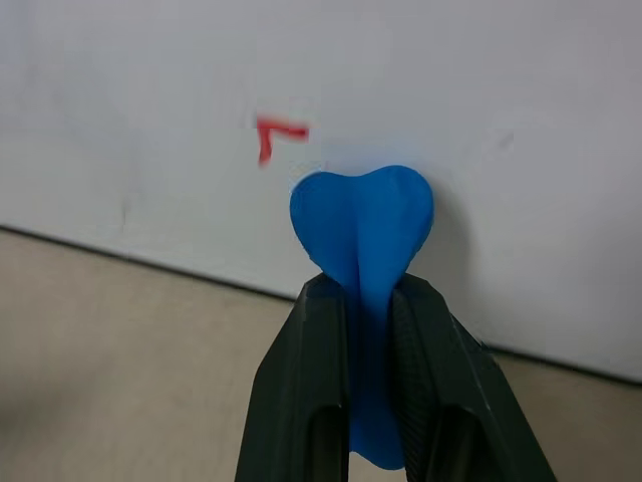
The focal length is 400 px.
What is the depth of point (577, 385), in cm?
13.5
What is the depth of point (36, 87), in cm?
11.2
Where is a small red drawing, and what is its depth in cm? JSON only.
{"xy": [265, 129], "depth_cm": 10.4}
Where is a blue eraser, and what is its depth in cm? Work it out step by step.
Pixel: (363, 220)
Edges: (362, 175), (362, 454)
Span in pixels = 454 - 175 = 279 px
Real span ~ 6.4 cm
Distance = focal length * real span / span in pixels = 400 * 6.4 / 279 = 9.2 cm
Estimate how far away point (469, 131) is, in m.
0.09
